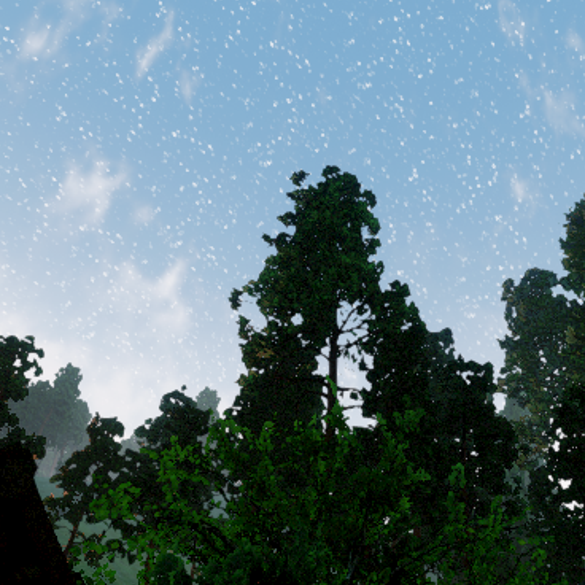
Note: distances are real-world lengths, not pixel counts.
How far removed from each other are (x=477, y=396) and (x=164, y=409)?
4149 cm

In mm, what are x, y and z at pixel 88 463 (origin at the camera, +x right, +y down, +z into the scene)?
(-22259, 19347, 57934)

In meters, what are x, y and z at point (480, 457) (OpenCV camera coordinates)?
(16.53, 14.44, 41.37)

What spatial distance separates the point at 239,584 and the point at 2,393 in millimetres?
66160

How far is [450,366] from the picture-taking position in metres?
46.8

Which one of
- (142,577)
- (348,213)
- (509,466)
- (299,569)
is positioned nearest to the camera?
(299,569)

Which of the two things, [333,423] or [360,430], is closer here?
[333,423]

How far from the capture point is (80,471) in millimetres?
58073

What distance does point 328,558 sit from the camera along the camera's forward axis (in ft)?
32.5

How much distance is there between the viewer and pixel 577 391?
116 feet

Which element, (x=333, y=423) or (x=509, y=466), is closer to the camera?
(x=333, y=423)

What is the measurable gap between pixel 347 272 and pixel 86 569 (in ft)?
218

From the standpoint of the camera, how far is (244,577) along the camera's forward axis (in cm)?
280

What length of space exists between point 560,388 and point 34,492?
79.1m

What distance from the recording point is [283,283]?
4769cm

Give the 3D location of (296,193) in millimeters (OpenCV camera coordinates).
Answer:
(922, -11024, 60615)

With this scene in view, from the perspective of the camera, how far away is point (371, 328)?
51.0 metres

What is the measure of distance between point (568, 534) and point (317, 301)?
89.3 feet

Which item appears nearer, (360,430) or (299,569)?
(299,569)

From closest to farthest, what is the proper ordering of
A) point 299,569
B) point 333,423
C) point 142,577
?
point 299,569
point 142,577
point 333,423

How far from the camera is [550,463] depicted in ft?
123

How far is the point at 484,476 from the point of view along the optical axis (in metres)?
39.0

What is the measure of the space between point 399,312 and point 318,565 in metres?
42.3
